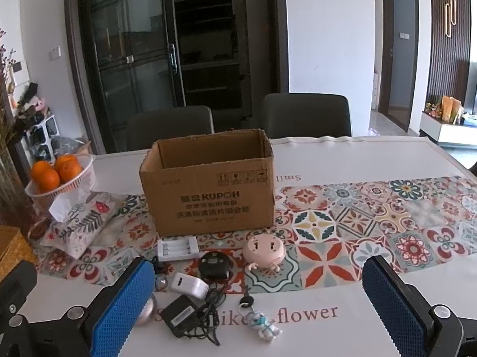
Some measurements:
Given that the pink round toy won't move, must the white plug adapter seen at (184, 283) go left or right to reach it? Right.
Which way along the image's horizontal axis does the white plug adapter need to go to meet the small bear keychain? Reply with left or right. Right.
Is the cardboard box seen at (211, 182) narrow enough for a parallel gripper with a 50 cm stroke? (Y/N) Y.
